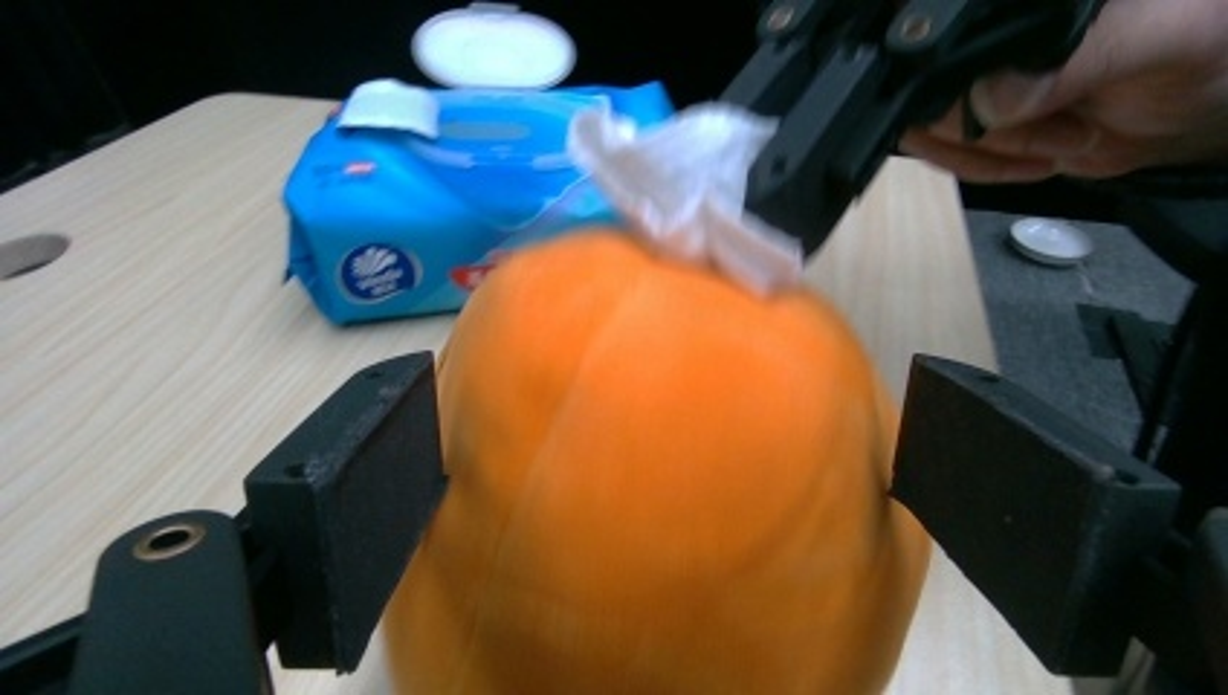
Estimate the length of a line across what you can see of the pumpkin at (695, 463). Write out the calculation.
Actual size: about 6.9 cm
Opposite edges: (444, 463), (890, 463)
Size in the image = 890 - 444 = 446 px
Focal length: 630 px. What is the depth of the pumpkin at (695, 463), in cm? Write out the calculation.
Distance from the camera = focal length * actual size / size in the image = 630 * 6.9 / 446 = 9.7 cm
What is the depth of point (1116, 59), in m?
0.139
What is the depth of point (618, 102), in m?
0.333
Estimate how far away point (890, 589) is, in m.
0.096
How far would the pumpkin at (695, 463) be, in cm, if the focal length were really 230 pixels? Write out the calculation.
Distance from the camera = focal length * actual size / size in the image = 230 * 6.9 / 446 = 3.6 cm
